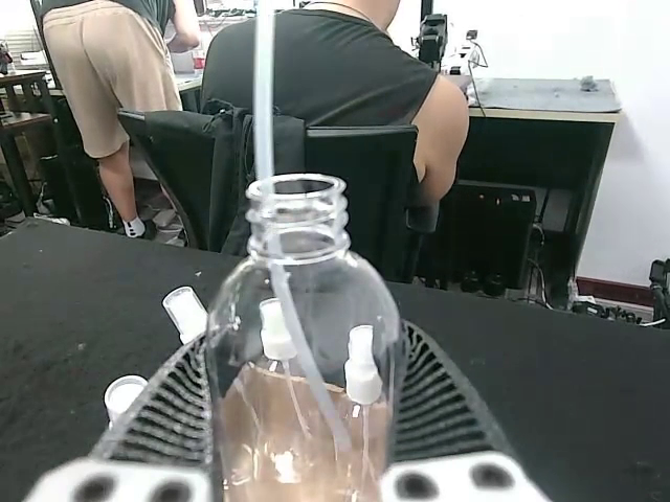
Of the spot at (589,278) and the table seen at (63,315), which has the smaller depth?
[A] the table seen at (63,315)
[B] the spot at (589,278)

A

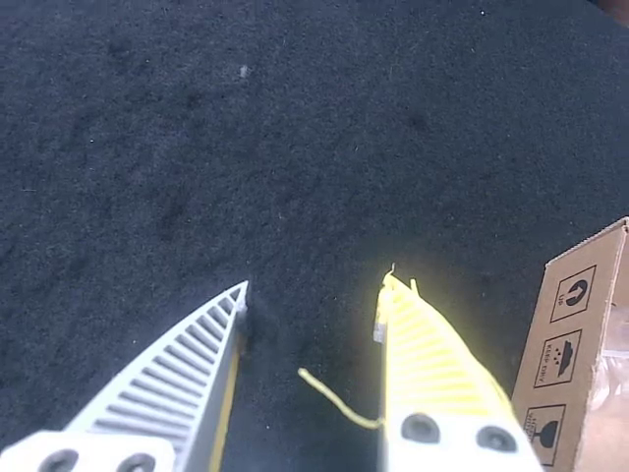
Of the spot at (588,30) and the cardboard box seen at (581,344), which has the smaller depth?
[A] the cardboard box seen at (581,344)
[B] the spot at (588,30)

A

